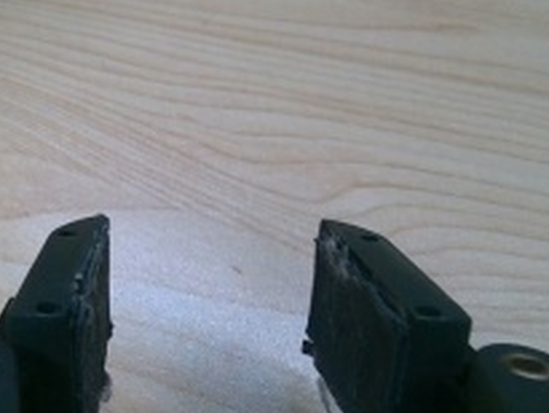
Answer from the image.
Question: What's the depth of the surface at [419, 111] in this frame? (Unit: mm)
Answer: It's 173 millimeters away.

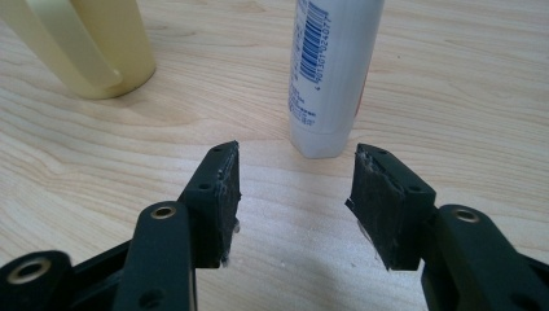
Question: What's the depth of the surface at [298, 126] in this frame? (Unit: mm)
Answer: It's 154 millimeters away.

